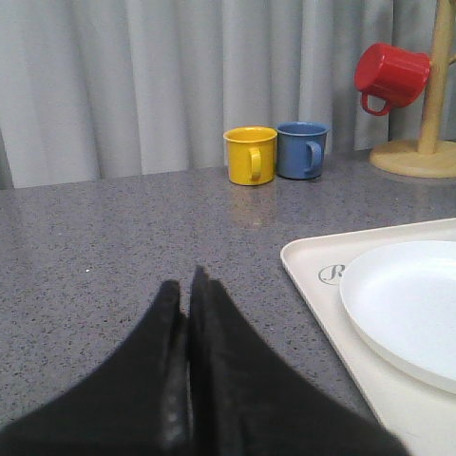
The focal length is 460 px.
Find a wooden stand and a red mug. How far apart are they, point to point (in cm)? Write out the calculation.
Wooden stand: pixel (432, 95), depth ≈ 65.9 cm
Red mug: pixel (391, 77), depth ≈ 61.4 cm
Gap in the image plane ≈ 7.7 cm
Depth gap = 65.9 - 61.4 = 4.5 cm
Straight-line distance = √(gap in the image plane² + depth gap²) = √(7.7² + 4.5²) = 8.9 cm
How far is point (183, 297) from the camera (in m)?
0.431
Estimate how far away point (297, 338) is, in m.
0.365
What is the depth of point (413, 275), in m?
0.426
